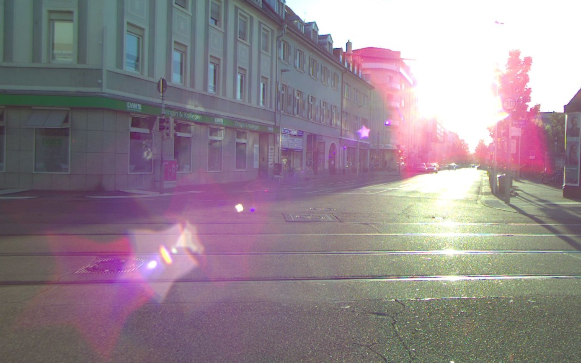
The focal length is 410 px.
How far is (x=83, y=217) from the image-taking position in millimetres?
9186

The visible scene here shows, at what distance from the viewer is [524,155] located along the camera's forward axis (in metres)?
50.9

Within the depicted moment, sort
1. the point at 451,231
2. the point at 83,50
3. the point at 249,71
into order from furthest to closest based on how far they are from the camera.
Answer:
the point at 249,71
the point at 83,50
the point at 451,231

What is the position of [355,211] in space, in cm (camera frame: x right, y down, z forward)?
(172, 75, 1081)

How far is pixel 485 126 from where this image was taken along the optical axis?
33.4 metres

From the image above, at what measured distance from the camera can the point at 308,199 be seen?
14.0 m

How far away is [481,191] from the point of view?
820 inches

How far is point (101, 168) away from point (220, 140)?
8.47 m

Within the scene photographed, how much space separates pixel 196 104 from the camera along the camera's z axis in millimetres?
22595

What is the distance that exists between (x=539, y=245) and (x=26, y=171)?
18250mm

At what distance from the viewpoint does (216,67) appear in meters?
24.3

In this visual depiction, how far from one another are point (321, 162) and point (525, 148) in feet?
94.4

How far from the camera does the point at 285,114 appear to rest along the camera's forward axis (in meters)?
32.4

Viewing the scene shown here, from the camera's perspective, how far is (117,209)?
33.9ft

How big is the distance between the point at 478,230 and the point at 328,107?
34.3m

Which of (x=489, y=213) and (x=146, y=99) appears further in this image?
(x=146, y=99)

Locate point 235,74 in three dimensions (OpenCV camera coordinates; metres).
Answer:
(-3.45, -6.50, 26.01)

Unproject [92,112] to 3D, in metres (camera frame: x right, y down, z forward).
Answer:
(-7.97, -2.68, 17.07)

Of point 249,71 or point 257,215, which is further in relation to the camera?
point 249,71

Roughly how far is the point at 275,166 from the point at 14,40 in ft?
48.8

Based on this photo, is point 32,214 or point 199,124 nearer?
point 32,214

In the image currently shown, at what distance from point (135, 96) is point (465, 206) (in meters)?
14.6

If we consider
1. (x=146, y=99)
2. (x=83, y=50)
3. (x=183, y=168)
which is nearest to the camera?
(x=83, y=50)
